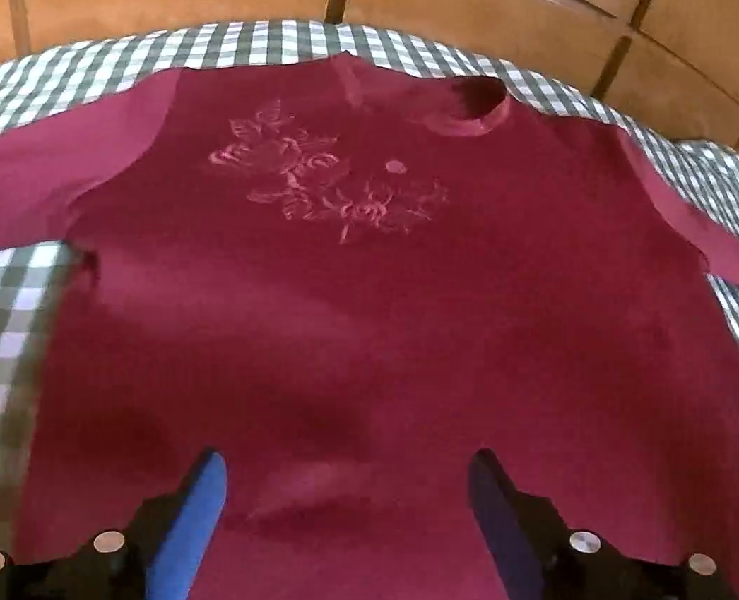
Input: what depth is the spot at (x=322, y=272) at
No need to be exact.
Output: It's roughly 0.19m from the lens.
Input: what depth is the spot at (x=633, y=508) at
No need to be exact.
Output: It's roughly 0.15m from the lens.
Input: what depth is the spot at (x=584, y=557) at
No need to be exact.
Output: It's roughly 0.06m from the lens.
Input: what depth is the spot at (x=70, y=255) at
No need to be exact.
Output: It's roughly 0.19m from the lens.
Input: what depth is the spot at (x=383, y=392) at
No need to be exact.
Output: It's roughly 0.16m from the lens.
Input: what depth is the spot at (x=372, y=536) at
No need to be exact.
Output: It's roughly 0.13m from the lens.
